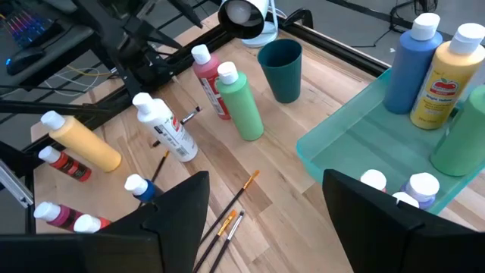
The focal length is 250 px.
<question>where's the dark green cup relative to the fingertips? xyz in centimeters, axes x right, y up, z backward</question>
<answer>5.5, 17.8, -37.0</answer>
